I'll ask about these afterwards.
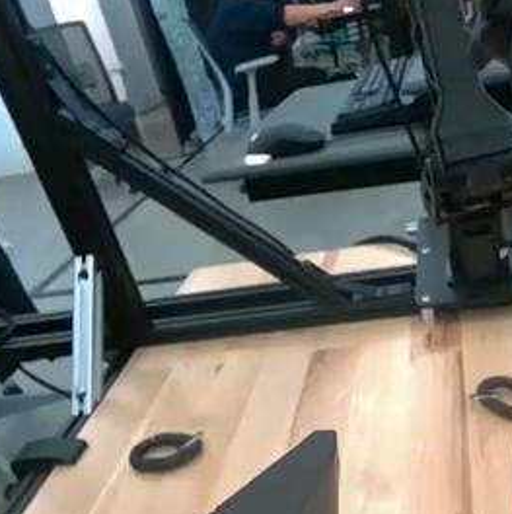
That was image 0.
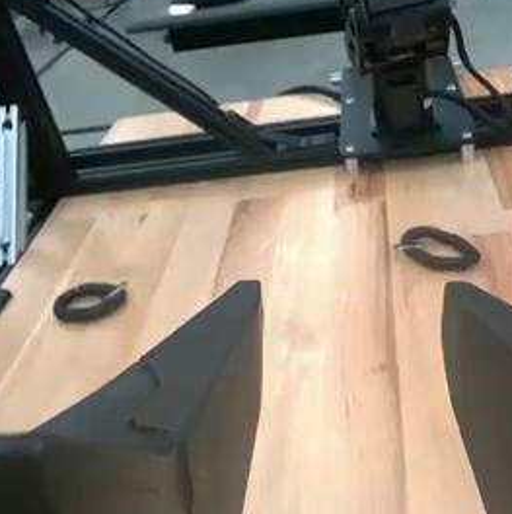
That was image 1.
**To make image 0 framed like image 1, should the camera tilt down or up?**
down

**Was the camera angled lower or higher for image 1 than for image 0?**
lower

